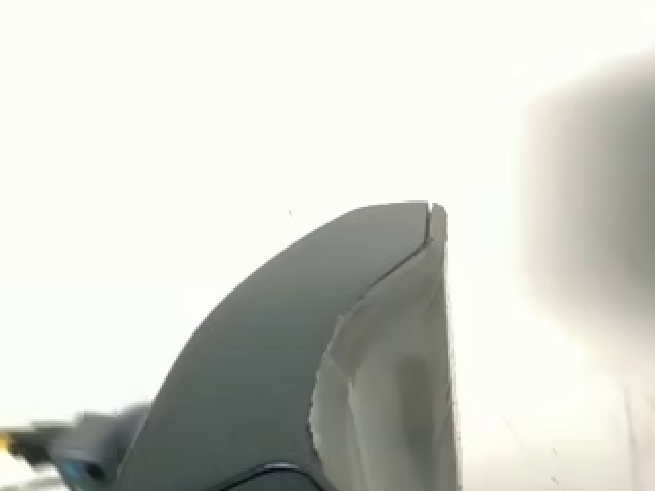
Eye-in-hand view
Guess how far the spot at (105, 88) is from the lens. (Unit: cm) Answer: about 32.0 cm
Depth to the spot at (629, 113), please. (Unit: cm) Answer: about 24.1 cm
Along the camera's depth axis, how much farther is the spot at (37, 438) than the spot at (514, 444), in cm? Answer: about 11.9 cm
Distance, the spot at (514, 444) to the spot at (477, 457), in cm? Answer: about 2.0 cm
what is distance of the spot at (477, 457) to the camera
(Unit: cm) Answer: about 34.2 cm
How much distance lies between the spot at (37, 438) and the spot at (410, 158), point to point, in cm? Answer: about 28.3 cm
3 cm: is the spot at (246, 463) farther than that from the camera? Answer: yes
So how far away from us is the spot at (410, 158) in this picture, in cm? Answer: about 28.1 cm
